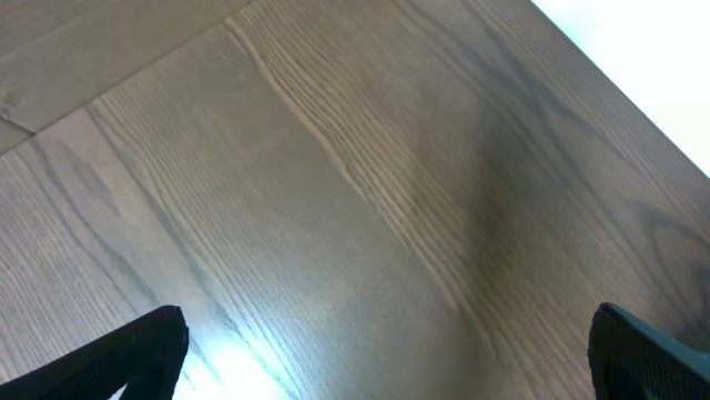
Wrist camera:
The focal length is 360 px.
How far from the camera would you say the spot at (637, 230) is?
The spot at (637, 230) lies at roughly 426 millimeters from the camera.
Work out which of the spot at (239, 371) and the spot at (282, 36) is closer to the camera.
Of the spot at (239, 371) and the spot at (282, 36), the camera is closer to the spot at (239, 371).
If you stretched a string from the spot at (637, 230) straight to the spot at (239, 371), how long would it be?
The distance from the spot at (637, 230) to the spot at (239, 371) is 481 millimeters.
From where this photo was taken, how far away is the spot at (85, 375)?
The range from the camera to the spot at (85, 375) is 67 millimeters.
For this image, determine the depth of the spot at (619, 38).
From where the picture was taken, the spot at (619, 38) is about 436 millimeters away.
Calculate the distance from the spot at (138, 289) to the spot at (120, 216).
distance from the spot at (138, 289) to the spot at (120, 216) is roughly 84 millimeters
